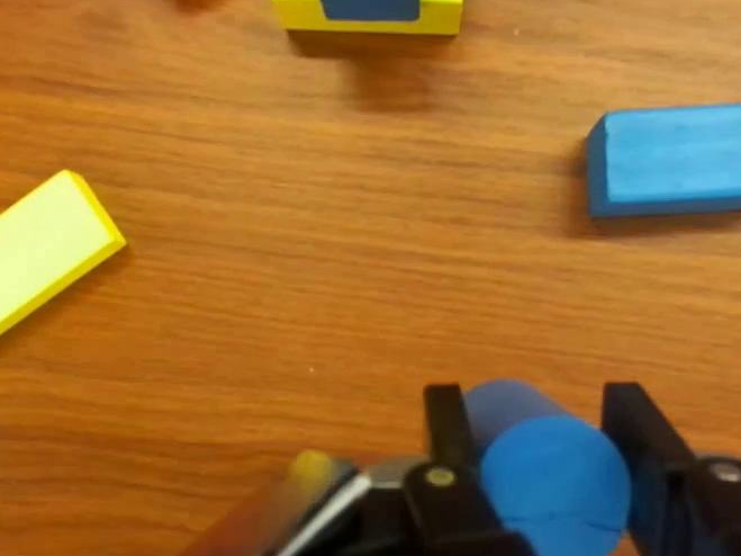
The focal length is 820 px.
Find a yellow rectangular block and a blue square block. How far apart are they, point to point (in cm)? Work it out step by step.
Yellow rectangular block: pixel (52, 236), depth ≈ 28.4 cm
Blue square block: pixel (692, 158), depth ≈ 25.9 cm
Difference across the image ≈ 21.3 cm
Depth difference = 28.4 - 25.9 = 2.5 cm
Distance = sqrt(difference across the image^2 + depth difference^2) = sqrt(21.3^2 + 2.5^2) = 21.4 cm
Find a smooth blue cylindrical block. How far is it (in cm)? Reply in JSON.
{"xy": [552, 464], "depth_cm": 14.6}
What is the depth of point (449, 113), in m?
0.293
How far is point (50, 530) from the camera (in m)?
0.305
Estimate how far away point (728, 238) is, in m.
0.290
